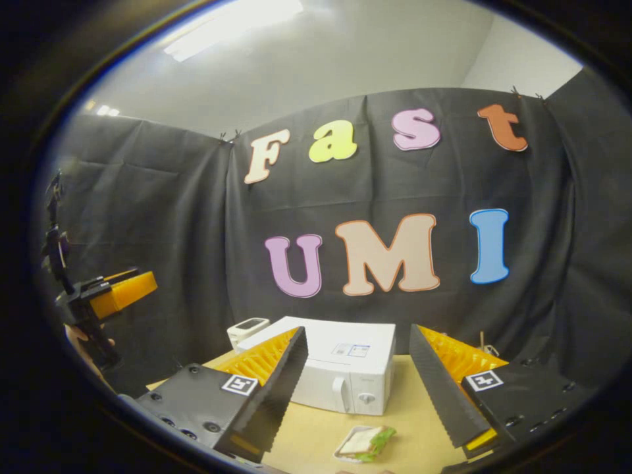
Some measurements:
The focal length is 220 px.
Give the depth of the microwave oven at (336,372) relative to the camera.
[a] 38.7 cm [b] 57.2 cm
Answer: a
What's the distance to the surface at (436,297) from the camera position?
[a] 33.6 cm [b] 64.8 cm
Answer: b
Identify whichever of the surface at (261,126) and the surface at (311,285) lies farther from the camera.
[a] the surface at (261,126) [b] the surface at (311,285)
Answer: a
Which is nearest the camera out of the surface at (242,226) and the surface at (456,243)?
[a] the surface at (456,243) [b] the surface at (242,226)
Answer: a
What's the distance from my viewpoint to the surface at (251,315)?
[a] 220.7 cm [b] 102.9 cm [c] 473.2 cm [d] 48.0 cm
Answer: b
